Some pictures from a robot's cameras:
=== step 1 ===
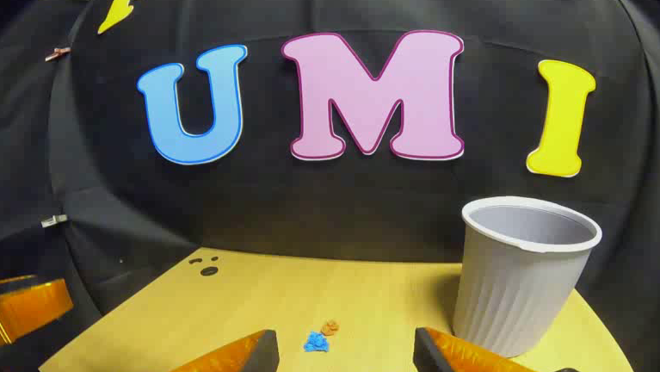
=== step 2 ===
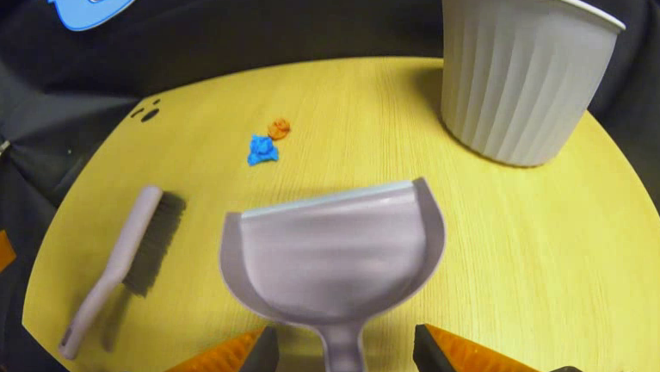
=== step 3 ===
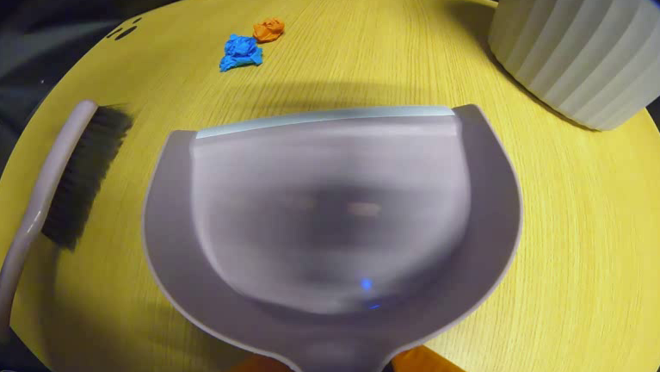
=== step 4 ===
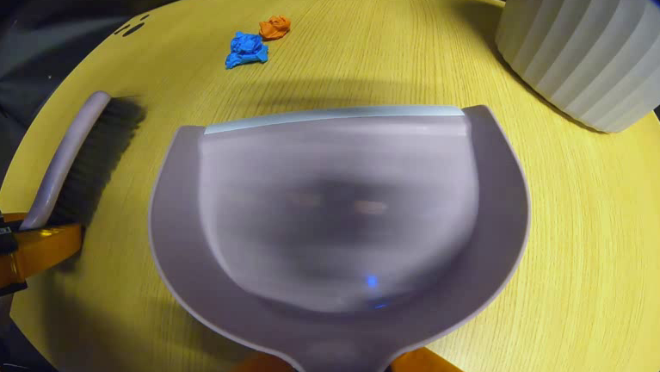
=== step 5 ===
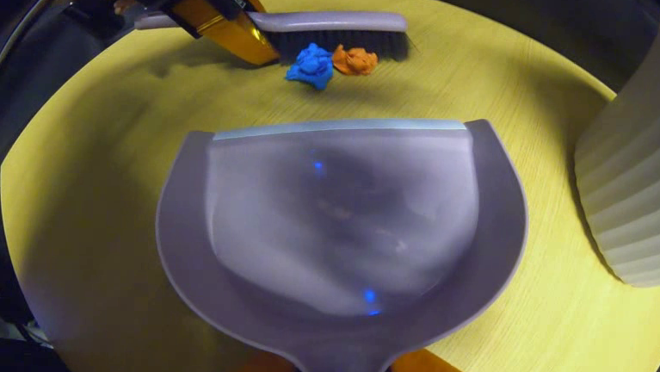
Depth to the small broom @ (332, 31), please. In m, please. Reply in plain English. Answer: The distance between the lens and the small broom @ (332, 31) is 0.231m.
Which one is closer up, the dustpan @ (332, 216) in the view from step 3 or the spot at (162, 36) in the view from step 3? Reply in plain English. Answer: Checking the dustpan @ (332, 216) in the view from step 3 against the spot at (162, 36) in the view from step 3, the one with less depth is the dustpan @ (332, 216) in the view from step 3.
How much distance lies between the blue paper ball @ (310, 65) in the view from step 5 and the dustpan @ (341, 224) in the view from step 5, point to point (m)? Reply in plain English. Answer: The distance from the blue paper ball @ (310, 65) in the view from step 5 to the dustpan @ (341, 224) in the view from step 5 is 0.164m.
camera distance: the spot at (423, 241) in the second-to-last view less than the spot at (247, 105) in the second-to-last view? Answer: yes
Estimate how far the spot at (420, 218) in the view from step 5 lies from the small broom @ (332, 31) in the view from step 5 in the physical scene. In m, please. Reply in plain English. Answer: The 3D distance between the small broom @ (332, 31) in the view from step 5 and the spot at (420, 218) in the view from step 5 comes to 0.216m.
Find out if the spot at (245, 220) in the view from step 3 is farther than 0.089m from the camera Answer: yes
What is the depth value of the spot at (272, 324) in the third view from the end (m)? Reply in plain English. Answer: Measured from the camera, the spot at (272, 324) in the third view from the end is 0.118m away.
